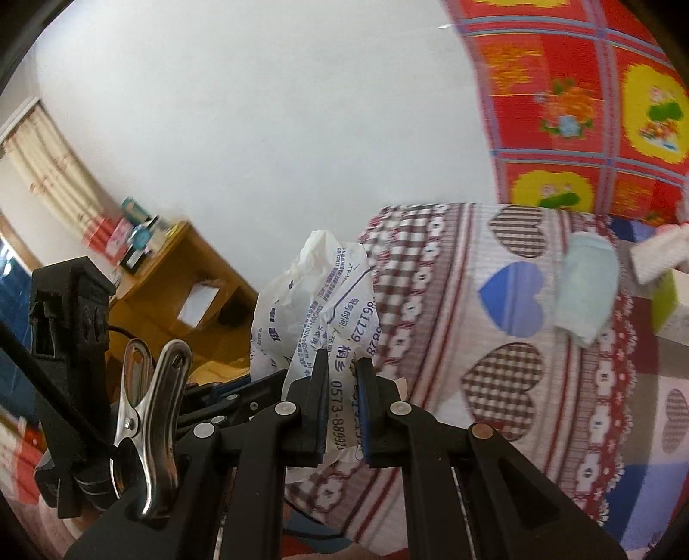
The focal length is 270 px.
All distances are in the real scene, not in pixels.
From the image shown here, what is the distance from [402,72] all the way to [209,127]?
383mm

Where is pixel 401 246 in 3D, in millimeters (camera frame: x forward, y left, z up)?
(315, -68, 50)

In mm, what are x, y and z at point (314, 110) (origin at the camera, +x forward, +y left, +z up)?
(297, 42, 239)

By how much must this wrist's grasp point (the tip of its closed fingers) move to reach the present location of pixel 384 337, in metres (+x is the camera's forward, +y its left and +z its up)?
(0.125, -0.037, -0.012)

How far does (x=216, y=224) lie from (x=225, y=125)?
43.9 centimetres

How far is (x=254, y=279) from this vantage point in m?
1.048

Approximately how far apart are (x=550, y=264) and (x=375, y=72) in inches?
10.80

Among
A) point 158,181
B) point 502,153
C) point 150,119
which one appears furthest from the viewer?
point 158,181

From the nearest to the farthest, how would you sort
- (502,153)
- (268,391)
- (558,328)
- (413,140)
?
1. (268,391)
2. (558,328)
3. (502,153)
4. (413,140)

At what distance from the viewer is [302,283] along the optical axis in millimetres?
140

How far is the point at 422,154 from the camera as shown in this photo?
0.951ft

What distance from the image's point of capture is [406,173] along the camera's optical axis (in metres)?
0.326

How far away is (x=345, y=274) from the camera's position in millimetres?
137

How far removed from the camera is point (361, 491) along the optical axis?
16.8 cm

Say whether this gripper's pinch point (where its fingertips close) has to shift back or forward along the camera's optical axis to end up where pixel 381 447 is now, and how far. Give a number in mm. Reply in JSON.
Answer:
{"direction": "back", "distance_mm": 63}

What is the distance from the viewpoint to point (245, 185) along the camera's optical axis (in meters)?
0.518

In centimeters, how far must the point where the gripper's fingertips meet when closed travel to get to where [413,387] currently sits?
10.9

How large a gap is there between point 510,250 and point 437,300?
3.93 inches

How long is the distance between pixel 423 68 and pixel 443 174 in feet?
0.459

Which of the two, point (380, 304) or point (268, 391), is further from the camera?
point (380, 304)

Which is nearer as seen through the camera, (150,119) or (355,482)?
(355,482)

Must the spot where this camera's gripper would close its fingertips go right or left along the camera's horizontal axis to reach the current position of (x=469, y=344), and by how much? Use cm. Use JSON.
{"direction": "right", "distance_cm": 10.7}

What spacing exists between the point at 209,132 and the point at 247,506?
568 mm

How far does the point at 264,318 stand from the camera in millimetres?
151

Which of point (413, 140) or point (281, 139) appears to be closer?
point (413, 140)

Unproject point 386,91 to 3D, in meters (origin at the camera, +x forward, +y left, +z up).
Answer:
(0.235, -0.046, 0.221)

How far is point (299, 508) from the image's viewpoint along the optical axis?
6.91 inches
